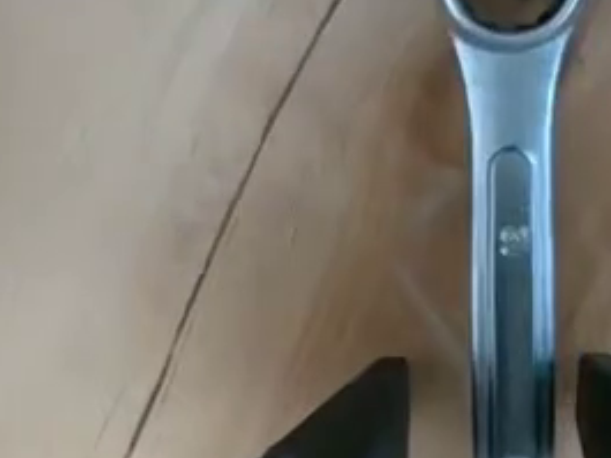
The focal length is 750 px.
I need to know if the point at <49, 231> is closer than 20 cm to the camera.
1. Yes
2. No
1. Yes
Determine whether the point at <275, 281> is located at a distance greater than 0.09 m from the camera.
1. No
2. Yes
2. Yes
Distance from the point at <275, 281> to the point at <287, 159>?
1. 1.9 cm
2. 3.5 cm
1. 1.9 cm
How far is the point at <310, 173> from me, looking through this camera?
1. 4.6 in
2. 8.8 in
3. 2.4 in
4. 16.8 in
1. 4.6 in
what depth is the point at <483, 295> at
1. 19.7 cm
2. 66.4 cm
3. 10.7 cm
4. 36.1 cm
3. 10.7 cm
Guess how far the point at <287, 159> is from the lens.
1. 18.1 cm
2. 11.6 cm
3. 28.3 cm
2. 11.6 cm
